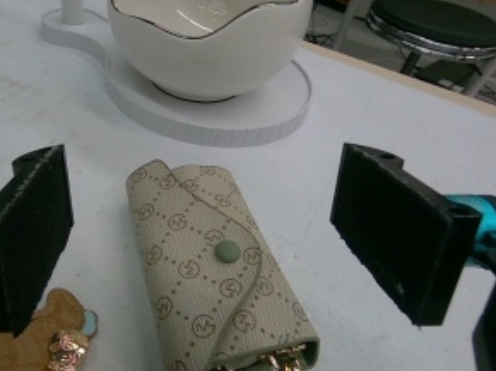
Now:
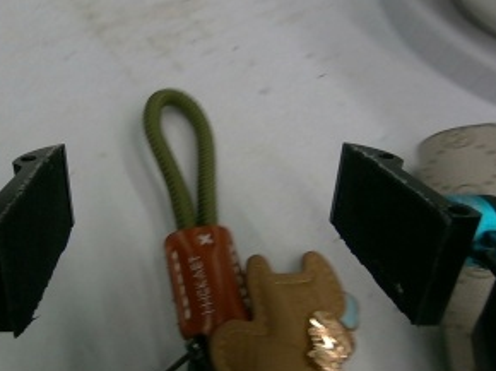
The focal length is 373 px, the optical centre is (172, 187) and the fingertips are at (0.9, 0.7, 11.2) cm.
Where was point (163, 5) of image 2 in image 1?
out of view
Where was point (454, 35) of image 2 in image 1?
[149, 103]
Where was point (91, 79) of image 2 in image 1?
out of view
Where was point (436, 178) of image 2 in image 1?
[132, 206]
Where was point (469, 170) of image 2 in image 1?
[145, 194]
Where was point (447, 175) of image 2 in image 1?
[135, 202]
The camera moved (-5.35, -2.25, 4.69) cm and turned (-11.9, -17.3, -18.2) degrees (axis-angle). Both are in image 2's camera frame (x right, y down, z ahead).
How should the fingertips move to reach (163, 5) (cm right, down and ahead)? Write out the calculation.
In image 1: out of view, so can't triangulate
Estimated depth: about 19.9 cm
Right of the camera = (x - centre x) * depth / focal length = (163 - 172) * 19.9 / 373 = -0.5 cm
Down from the camera = (y - centre y) * depth / focal length = (5 - 187) * 19.9 / 373 = -9.7 cm
Offset = (right, down, depth) - fingertips = (-0.5, -9.7, 19.9) - (0.9, 0.7, 11.2) = (-1.4, -10.4, 8.7) cm
Between the fingers? no
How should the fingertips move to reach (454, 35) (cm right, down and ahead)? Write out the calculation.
In image 1: (149, 103)
Lens distortion: small
With the camera's turn undone = (149, 103) rotated by (11.9, 17.3, 18.2) degrees = (309, 27)
Parallax in x = 309 - 454 = -145 px
Pixels from centre = 309 - 172 = 137 px
Depth = (focal length * move right - pixels from centre * move ahead) / parallax = (373 * (-5.35) - 137 * 4.69) / (-145) = (-1995.55 - 642.53) / (-145) = -2638.08 / (-145) = 18.2 cm
Right of the camera: about 13.9 cm
Down from the camera: about -7.5 cm
Offset = (right, down, depth) - fingertips = (13.9, -7.5, 18.2) - (0.9, 0.7, 11.2) = (13.0, -8.2, 7.0) cm
Between the fingers? no
